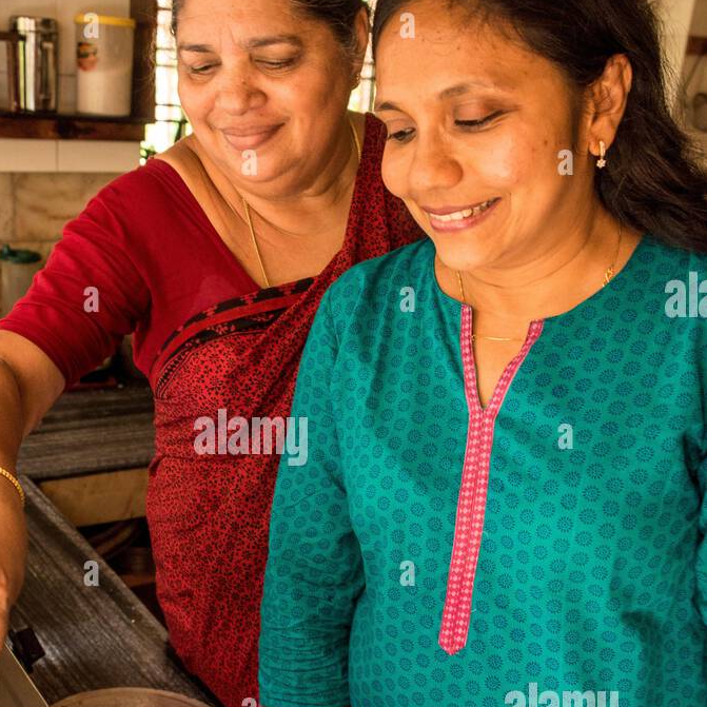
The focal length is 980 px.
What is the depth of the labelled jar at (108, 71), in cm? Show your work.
Edges: (104, 14), (104, 117)
Real span ≈ 28.2 cm
Span in pixels = 117 - 14 = 103 px
Distance = focal length * real span / span in pixels = 980 * 28.2 / 103 = 268.3 cm
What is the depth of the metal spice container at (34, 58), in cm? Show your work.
Edges: (34, 17), (33, 113)
Real span ≈ 25.3 cm
Span in pixels = sqrt((34 - 33)^2 + (113 - 17)^2) = 96 px
Distance = focal length * real span / span in pixels = 980 * 25.3 / 96 = 258.3 cm
